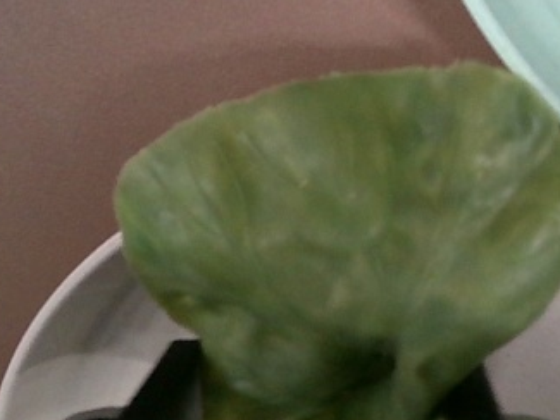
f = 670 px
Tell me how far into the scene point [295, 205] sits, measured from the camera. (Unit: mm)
123 mm
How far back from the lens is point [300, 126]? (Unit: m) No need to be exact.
0.12 m
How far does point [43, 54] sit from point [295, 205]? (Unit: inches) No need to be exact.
3 in
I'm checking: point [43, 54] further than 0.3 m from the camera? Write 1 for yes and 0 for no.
0
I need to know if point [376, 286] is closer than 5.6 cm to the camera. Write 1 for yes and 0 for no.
0
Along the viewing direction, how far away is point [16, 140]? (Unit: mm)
166 mm
